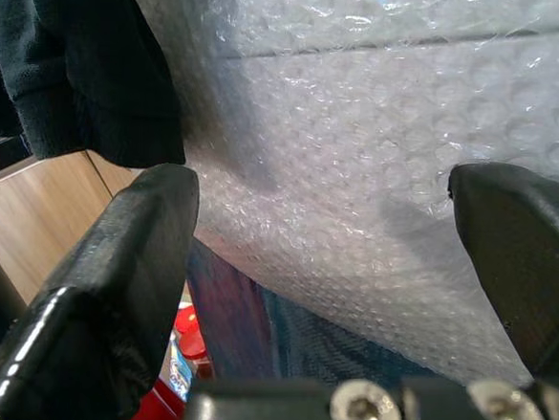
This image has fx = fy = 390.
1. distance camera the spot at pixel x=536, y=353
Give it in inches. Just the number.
2.7
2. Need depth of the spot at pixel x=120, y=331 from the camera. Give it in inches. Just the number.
2.3
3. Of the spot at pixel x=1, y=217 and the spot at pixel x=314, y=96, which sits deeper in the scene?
spot at pixel x=1, y=217
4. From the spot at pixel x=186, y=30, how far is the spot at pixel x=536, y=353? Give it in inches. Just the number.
5.8
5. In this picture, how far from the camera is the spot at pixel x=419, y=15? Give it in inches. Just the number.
3.2
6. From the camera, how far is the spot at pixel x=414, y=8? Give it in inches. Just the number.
3.2
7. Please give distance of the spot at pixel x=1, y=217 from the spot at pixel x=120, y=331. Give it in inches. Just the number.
48.0
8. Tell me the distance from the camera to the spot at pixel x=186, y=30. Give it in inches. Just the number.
5.8
